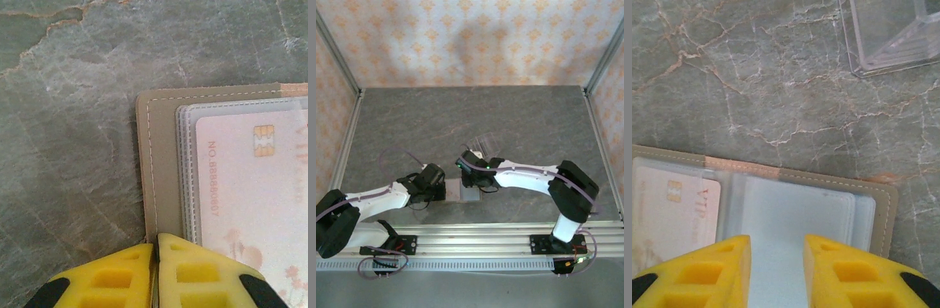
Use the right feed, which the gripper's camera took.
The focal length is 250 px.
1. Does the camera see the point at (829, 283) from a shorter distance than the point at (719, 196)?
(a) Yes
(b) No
(a) Yes
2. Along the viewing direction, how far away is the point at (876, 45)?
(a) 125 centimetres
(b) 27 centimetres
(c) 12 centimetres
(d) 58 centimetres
(c) 12 centimetres
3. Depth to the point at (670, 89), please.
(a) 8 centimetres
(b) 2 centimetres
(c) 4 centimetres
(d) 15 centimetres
(d) 15 centimetres
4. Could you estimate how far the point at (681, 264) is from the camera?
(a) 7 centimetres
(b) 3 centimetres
(a) 7 centimetres
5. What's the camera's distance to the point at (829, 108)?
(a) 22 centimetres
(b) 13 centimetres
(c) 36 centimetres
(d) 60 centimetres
(b) 13 centimetres
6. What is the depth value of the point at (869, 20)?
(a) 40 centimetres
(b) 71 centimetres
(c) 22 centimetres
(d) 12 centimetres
(d) 12 centimetres
